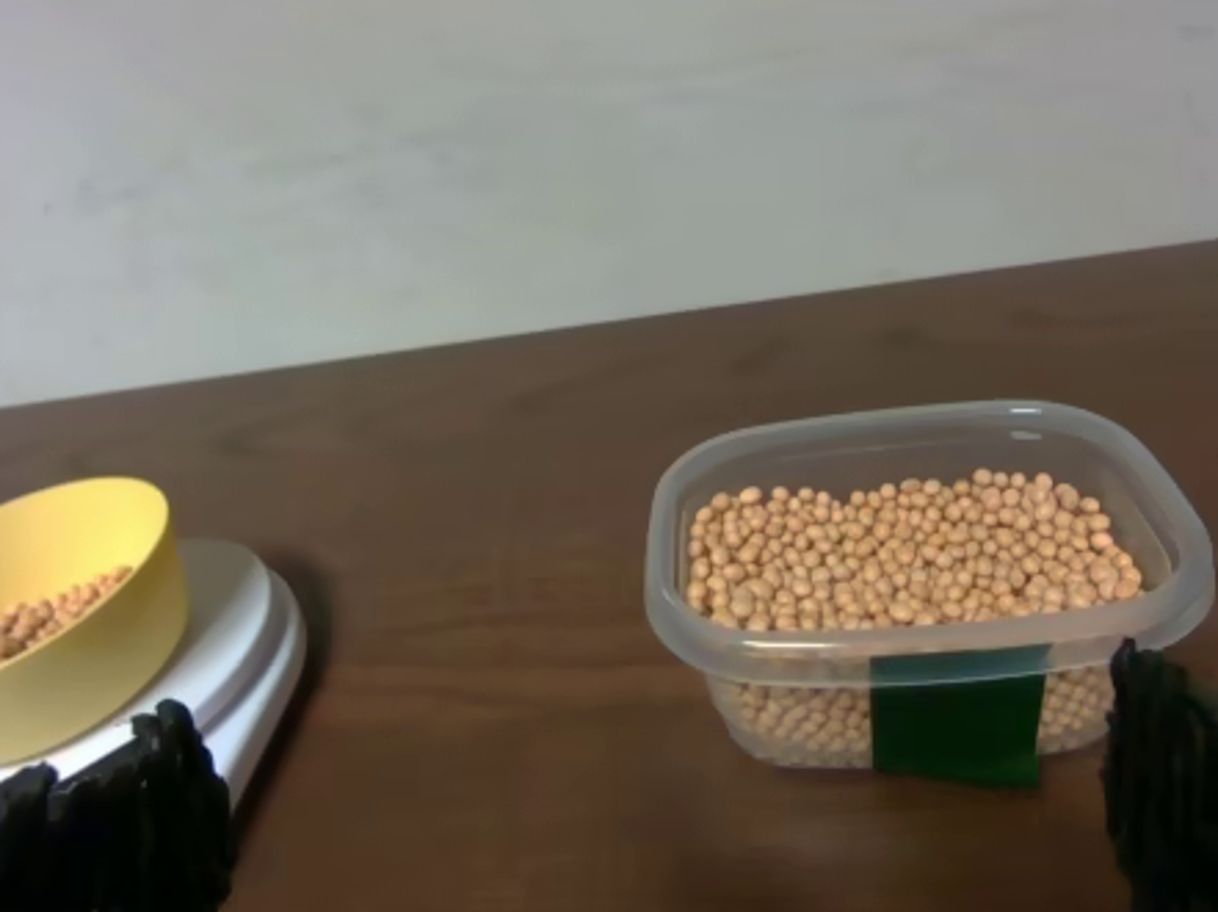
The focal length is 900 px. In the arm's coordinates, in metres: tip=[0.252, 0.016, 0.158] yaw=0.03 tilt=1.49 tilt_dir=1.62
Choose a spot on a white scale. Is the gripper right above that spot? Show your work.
White scale: at (244, 648)
Going straight down, the gripper lands: below the picture
Error right in the picture ≈ -0.168 m
Error up in the picture ≈ 0.189 m
Picture right, in the arm's axes = (cos(yaw), sin(yaw)) = (cos(0.03), sin(0.03)) = (1.000, 0.030)
Picture up, in the arm's axes = (-sin(yaw), cos(yaw)) = (-0.030, 1.000)
Move = error right × picture right + error up × picture up = -0.168 × (1.000, 0.030) + 0.189 × (-0.030, 1.000) = (-0.174, 0.184) m
Goal = tip + move = (0.252, 0.016) + (-0.174, 0.184) = (0.078, 0.200) m
Length of the move = √((-0.174)² + 0.184²) = 0.253 m
Lined up (within 0.02 m)? 0.253 ≥ 0.02, so no
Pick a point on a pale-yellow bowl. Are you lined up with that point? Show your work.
Pale-yellow bowl: at (34, 684)
Going straight down, the gripper lands: below the picture
Error right in the picture ≈ -0.213 m
Error up in the picture ≈ 0.147 m
Picture right, in the arm's axes = (cos(yaw), sin(yaw)) = (cos(0.03), sin(0.03)) = (1.000, 0.030)
Picture up, in the arm's axes = (-sin(yaw), cos(yaw)) = (-0.030, 1.000)
Move = error right × picture right + error up × picture up = -0.213 × (1.000, 0.030) + 0.147 × (-0.030, 1.000) = (-0.217, 0.141) m
Goal = tip + move = (0.252, 0.016) + (-0.217, 0.141) = (0.035, 0.157) m
Length of the move = √((-0.217)² + 0.141²) = 0.259 m
Lined up (within 0.02 m)? 0.259 ≥ 0.02, so no
